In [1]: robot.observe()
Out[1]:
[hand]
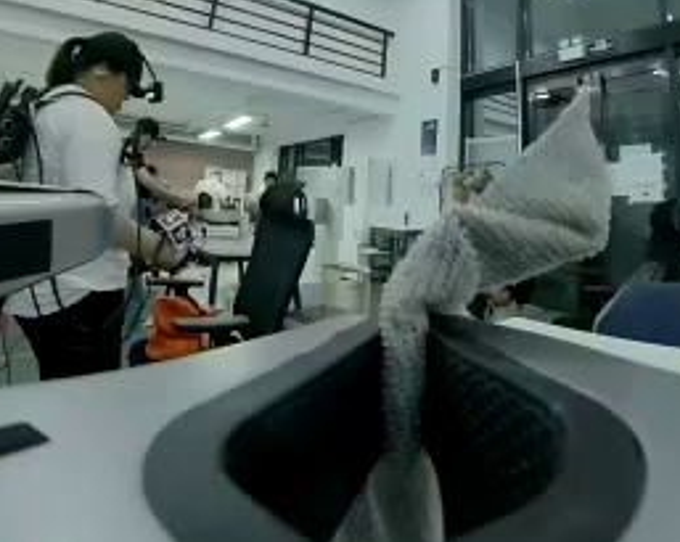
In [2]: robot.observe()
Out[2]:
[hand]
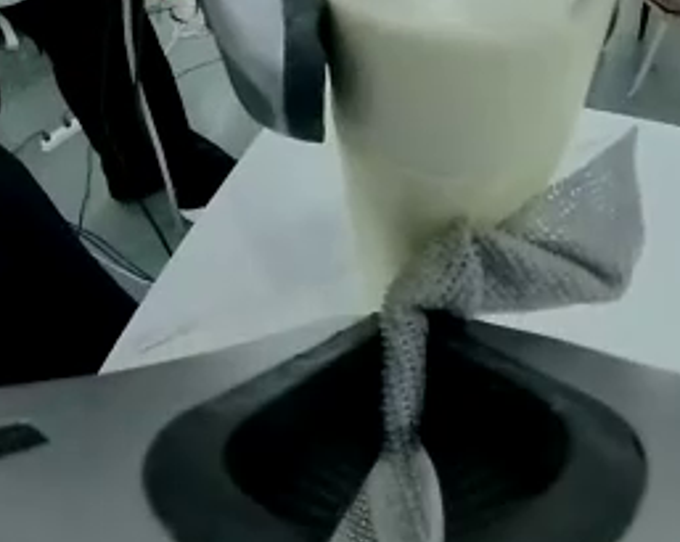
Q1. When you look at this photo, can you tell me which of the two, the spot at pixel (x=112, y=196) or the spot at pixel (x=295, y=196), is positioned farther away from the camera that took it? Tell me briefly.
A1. The spot at pixel (x=112, y=196) is more distant.

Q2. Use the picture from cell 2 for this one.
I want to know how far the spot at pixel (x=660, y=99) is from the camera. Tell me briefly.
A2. About 1.27 metres from the camera.

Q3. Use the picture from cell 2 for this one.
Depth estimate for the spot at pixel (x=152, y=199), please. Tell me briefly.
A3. The camera is 1.32 metres from the spot at pixel (x=152, y=199).

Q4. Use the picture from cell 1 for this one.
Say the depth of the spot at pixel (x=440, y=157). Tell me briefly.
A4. About 4.59 metres from the camera.

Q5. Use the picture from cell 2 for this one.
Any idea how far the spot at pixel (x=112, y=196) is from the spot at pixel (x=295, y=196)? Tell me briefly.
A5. Somewhere around 1.32 metres.

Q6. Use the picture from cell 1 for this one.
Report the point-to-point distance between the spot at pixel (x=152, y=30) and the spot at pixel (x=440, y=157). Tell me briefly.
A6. Around 3.56 metres, point to point.

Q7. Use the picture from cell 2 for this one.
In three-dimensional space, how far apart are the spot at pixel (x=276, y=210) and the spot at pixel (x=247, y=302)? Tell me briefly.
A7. Somewhere around 0.06 metres.

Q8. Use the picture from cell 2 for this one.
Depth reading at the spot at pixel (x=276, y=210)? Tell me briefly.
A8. It's roughly 0.27 metres from the lens.

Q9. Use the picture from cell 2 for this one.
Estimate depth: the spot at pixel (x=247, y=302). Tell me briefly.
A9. The depth is 0.24 metres.

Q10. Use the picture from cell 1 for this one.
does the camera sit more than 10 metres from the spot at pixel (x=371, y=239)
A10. no

